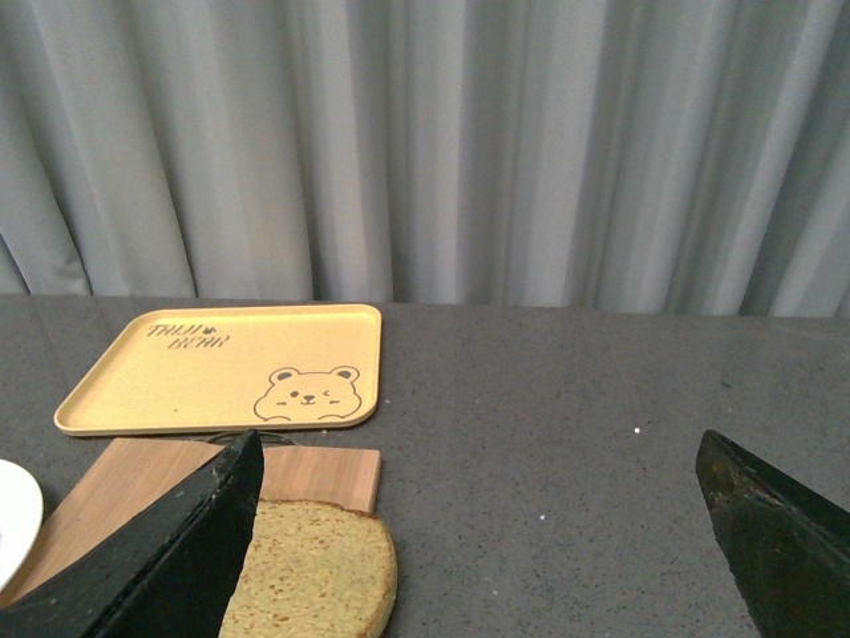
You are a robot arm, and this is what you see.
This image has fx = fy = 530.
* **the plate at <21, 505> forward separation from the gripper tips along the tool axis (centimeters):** 19.7
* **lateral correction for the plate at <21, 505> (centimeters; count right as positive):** -31.3
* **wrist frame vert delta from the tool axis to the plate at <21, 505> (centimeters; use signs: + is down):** 24.6
